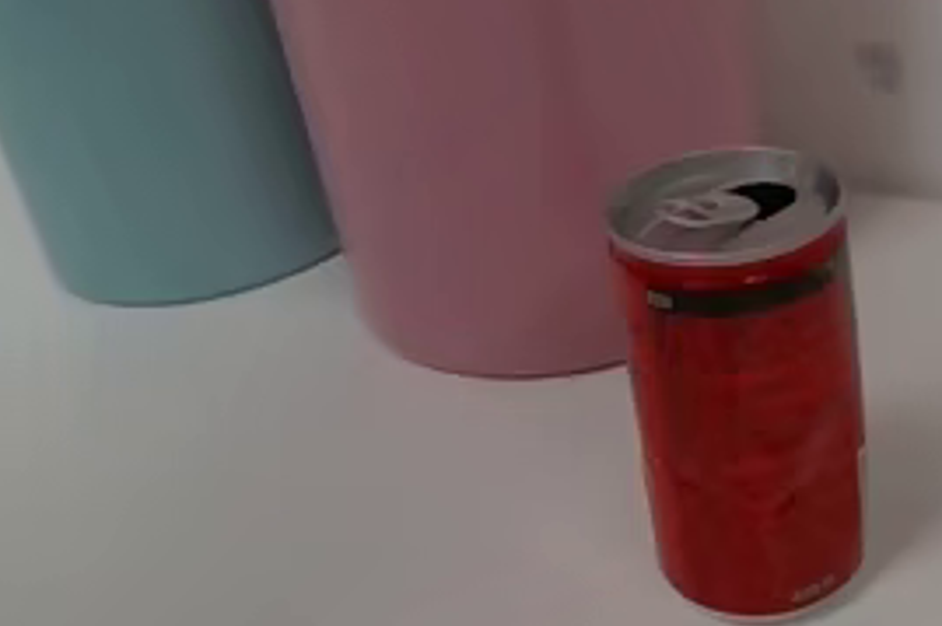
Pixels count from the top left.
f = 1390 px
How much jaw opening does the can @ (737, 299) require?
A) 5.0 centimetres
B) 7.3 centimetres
A) 5.0 centimetres
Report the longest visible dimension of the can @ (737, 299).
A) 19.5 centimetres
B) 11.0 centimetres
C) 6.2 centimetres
B) 11.0 centimetres
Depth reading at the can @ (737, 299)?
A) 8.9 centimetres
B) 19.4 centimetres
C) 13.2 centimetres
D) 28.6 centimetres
D) 28.6 centimetres
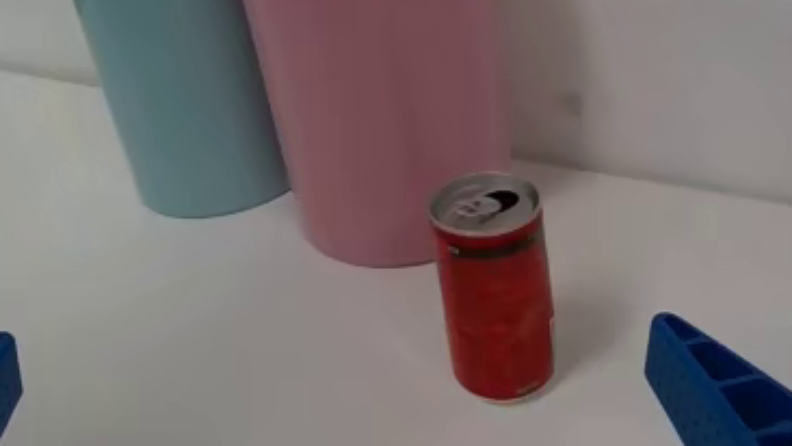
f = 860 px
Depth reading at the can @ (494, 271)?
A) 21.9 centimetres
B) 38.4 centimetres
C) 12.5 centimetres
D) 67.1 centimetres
B) 38.4 centimetres
